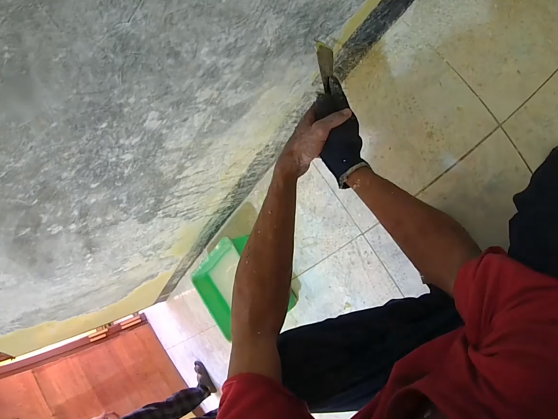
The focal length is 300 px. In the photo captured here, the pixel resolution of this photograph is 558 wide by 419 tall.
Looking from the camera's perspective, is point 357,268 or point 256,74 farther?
point 357,268

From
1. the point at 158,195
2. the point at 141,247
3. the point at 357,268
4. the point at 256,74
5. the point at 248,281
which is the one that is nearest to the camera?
the point at 248,281

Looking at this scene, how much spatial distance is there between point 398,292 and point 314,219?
0.938ft

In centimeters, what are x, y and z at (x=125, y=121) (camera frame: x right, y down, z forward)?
(-21.6, -12.0, 35.9)

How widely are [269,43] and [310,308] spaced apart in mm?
719

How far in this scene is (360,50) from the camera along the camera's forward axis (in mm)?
522

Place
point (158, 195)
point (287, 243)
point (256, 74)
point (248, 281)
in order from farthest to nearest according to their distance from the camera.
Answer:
1. point (158, 195)
2. point (256, 74)
3. point (287, 243)
4. point (248, 281)

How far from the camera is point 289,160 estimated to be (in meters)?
0.412

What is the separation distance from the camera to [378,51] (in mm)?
528

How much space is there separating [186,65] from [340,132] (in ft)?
0.786

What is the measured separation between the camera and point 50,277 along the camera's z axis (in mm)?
590

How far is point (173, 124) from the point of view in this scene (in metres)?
0.432

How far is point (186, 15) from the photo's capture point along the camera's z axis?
10.52 inches

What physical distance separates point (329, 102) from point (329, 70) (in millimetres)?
66

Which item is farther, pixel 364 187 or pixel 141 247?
pixel 141 247

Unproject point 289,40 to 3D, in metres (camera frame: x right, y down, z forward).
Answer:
(0.017, -0.260, 0.403)

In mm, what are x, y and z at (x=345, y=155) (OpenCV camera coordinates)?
(98, -80, 423)

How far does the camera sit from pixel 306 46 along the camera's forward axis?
1.437 ft

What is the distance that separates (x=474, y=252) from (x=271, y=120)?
46.7cm

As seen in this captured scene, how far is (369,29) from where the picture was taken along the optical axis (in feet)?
1.557

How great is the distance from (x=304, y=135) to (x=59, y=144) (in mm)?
351

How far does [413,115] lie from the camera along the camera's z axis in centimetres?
52.5
